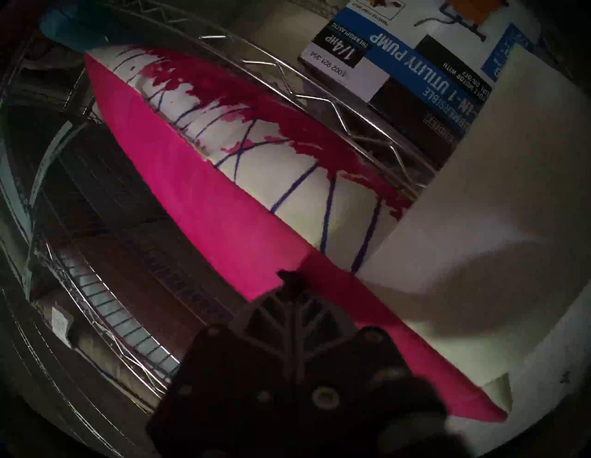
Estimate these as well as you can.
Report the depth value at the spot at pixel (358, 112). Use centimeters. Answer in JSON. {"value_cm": 17.2}
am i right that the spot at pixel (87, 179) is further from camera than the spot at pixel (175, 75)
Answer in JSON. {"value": true}
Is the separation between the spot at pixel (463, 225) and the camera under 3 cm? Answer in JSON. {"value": false}
